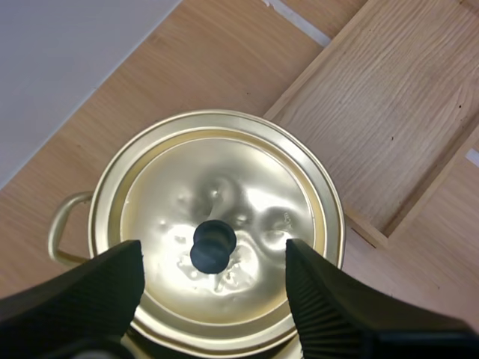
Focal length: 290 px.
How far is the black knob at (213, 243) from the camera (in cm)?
17.7
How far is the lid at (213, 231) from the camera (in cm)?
19.3
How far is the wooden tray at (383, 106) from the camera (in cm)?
26.3
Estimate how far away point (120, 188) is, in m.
0.19
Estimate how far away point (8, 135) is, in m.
0.28
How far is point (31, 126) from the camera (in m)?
0.28
